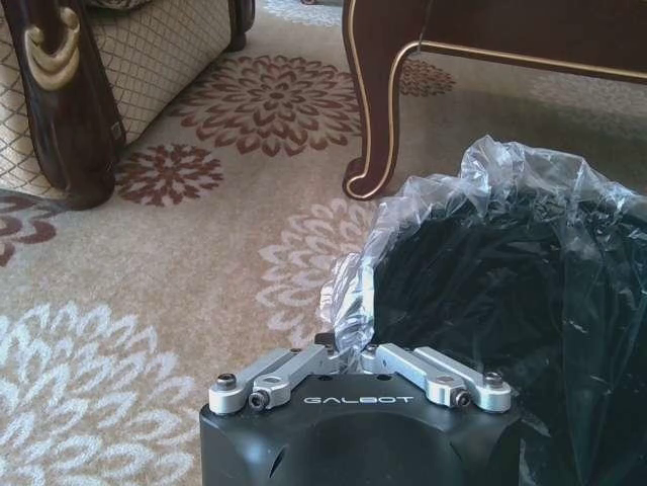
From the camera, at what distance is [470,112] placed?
1.134 m

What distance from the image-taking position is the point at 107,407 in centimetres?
49.5

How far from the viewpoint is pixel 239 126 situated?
982 mm

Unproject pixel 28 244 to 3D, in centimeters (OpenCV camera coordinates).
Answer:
(-49.8, -0.6, 66.5)

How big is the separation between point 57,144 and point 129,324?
298 millimetres

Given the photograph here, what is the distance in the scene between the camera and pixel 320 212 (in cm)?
78.3

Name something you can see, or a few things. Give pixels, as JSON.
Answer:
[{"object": "liner", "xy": [485, 203]}]

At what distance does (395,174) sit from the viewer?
89.1cm

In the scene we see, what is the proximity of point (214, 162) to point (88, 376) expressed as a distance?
1.652 ft

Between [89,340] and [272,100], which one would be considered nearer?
[89,340]

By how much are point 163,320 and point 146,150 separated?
0.462 meters

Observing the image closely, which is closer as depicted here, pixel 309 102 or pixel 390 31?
pixel 390 31

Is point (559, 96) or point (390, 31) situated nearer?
point (390, 31)

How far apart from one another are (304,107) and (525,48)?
0.613 meters

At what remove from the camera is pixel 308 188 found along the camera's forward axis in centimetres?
83.2

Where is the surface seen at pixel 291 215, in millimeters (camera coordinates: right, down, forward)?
(-65, -64, 772)

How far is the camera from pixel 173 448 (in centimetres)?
46.9

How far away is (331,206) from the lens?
79.8 centimetres
